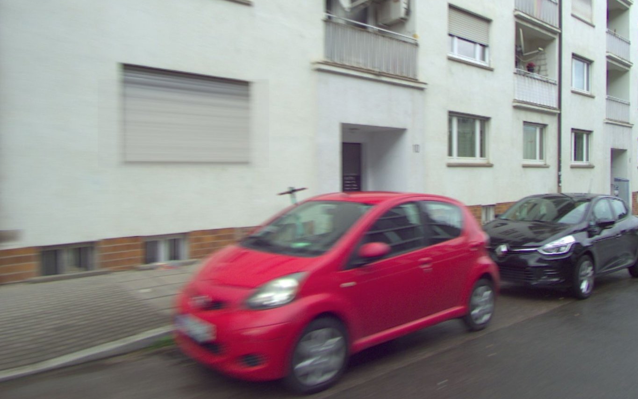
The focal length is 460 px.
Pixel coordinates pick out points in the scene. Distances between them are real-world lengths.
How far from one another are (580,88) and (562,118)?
2305 millimetres

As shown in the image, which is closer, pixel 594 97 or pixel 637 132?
pixel 594 97

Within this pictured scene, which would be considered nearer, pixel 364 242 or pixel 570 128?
pixel 364 242

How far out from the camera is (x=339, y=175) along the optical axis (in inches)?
379

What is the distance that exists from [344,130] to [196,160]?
4607mm

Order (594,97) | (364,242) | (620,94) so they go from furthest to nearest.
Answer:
(620,94), (594,97), (364,242)

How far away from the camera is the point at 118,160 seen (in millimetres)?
6902

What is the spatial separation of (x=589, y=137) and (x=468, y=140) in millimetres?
8141

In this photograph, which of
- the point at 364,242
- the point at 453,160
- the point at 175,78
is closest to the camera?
the point at 364,242

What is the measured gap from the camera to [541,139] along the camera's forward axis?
1579 centimetres

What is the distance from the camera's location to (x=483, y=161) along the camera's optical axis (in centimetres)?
1341

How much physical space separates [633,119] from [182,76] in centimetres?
2169

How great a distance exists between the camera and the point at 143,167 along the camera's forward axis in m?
7.13

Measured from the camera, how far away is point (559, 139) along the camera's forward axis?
53.6 feet

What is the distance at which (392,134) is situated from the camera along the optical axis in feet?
37.6

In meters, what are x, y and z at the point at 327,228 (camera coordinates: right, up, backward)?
(0.09, -0.26, -4.50)

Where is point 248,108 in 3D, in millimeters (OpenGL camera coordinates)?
(-1264, 1594, -8345)

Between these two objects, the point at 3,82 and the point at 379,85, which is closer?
the point at 3,82

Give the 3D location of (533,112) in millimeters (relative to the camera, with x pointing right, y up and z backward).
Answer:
(7059, 2742, -15085)

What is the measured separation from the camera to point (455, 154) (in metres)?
12.7

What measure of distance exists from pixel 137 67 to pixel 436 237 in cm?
523

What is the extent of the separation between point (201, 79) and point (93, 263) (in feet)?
10.7

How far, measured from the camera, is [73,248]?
21.8ft
